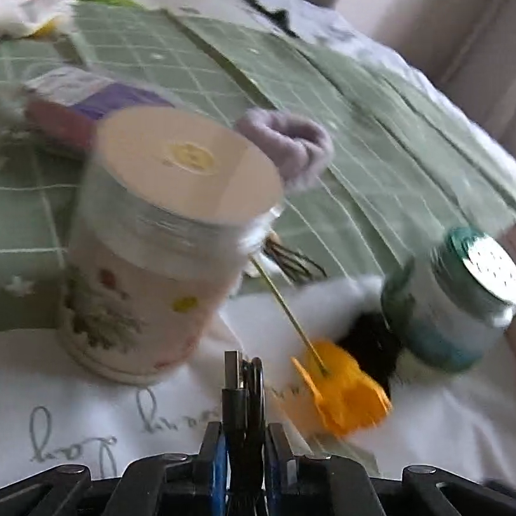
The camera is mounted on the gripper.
Reading the image from right to left, which do you come to first, the green-lidded jar or the tall floral canister? The green-lidded jar
A robot ignoring depth compares the image sizes of the tall floral canister and the purple scrunchie. Would it underestimate or overestimate the true size of the purple scrunchie relative to the tall floral canister? Underestimate
If this were one lens of a stereo pair, which would show the larger disparity between left and right images: the orange flower at (340, 391) or the tall floral canister? The tall floral canister
If a visual-servo error is the tall floral canister's pixel position minus the green-lidded jar's, does the x part of that error point left or right? Left
Sweeping sideways from the photo's centre, which direction gets you to the edge without ever passing the orange flower at (340, 391), left or right? Left
